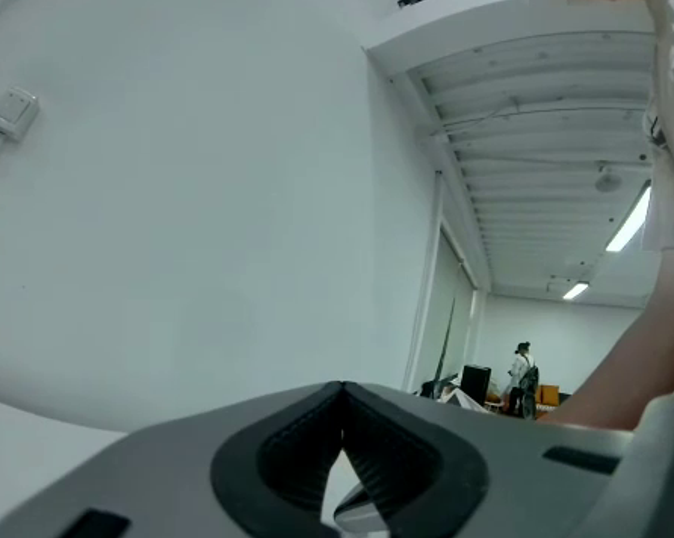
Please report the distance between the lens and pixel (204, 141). 45.4 cm.
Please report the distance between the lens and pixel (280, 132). 60.6 cm.
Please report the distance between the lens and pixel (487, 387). 260.8 cm.
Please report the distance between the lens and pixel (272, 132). 58.6 cm.
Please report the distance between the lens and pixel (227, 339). 52.9 cm.
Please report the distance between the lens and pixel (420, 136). 132.9 cm.
